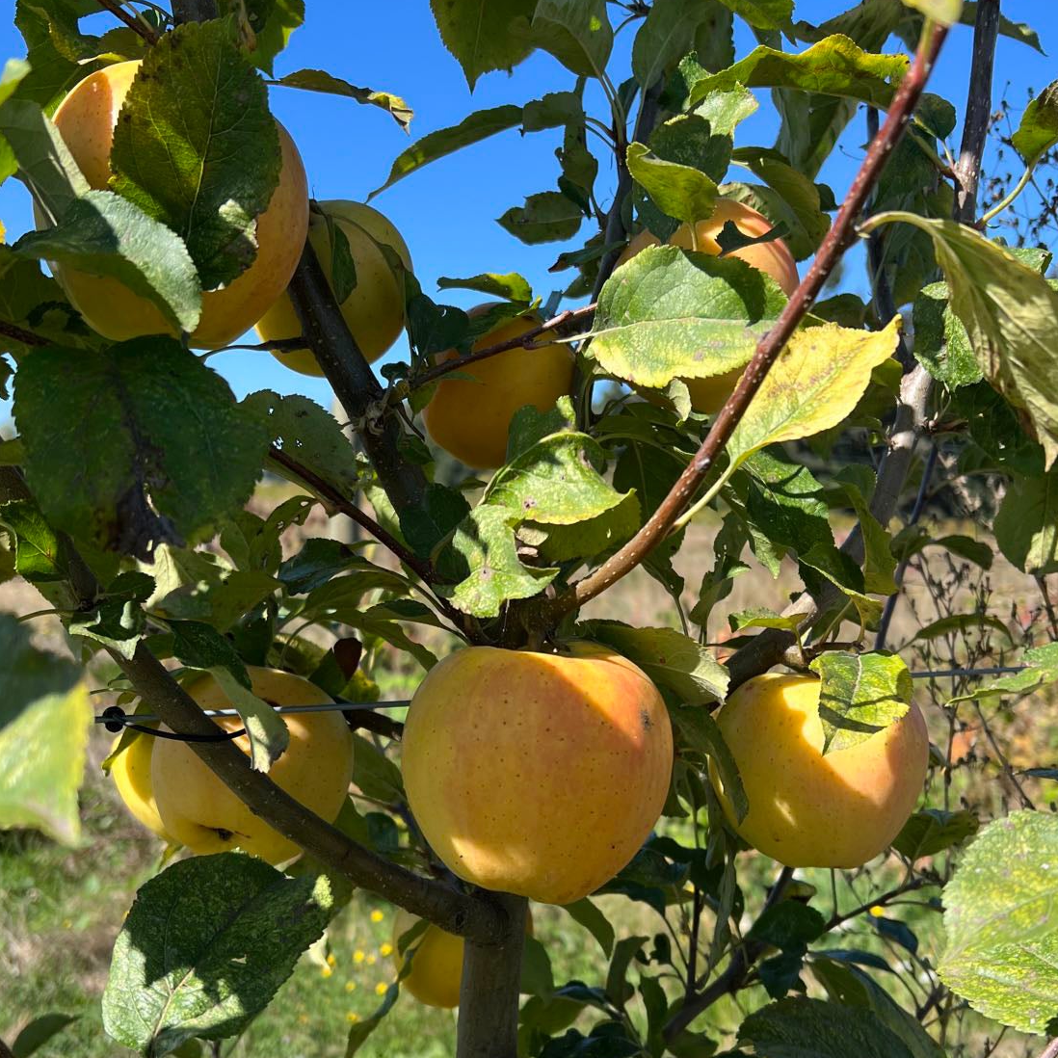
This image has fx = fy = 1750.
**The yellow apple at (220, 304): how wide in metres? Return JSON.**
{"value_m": 0.076}

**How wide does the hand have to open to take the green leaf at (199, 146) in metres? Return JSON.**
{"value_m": 0.043}

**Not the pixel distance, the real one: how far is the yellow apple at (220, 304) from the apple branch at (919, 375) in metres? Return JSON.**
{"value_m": 0.295}

